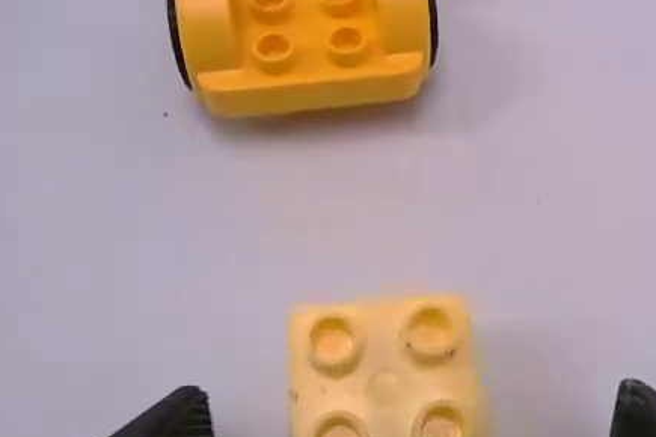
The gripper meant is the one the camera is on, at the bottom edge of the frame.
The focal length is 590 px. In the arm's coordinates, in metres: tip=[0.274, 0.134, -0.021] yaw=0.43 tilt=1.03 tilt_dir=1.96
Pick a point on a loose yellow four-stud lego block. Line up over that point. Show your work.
Loose yellow four-stud lego block: pixel (391, 436)
Where the gripper would land: (410, 416)
Error right in the image ≈ -0.003 m
Error up in the image ≈ -0.003 m
Image right, in the arm's axes = (cos(yaw), sin(yaw)) = (cos(0.43), sin(0.43)) = (0.909, 0.417)
Image up, in the arm's axes = (-sin(yaw), cos(yaw)) = (-0.417, 0.909)
Move = error right × image right + error up × image up = -0.003 × (0.909, 0.417) + (-0.003) × (-0.417, 0.909) = (-0.001, -0.004) m
Target = tip + move = (0.274, 0.134) + (-0.001, -0.004) = (0.273, 0.130) m
Length of the move = √((-0.001)² + (-0.004)²) = 0.004 m
Lined up to begin with (within 0.02 m)? 0.004 < 0.02, so yes
